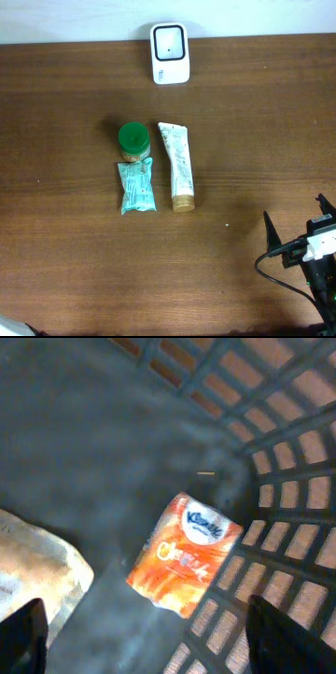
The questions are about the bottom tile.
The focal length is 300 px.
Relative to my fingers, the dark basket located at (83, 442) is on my left.
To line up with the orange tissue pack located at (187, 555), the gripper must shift right.
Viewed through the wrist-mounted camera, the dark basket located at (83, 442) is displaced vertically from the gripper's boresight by 1.7 cm up.
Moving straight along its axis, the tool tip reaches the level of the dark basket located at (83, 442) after 14.8 cm.
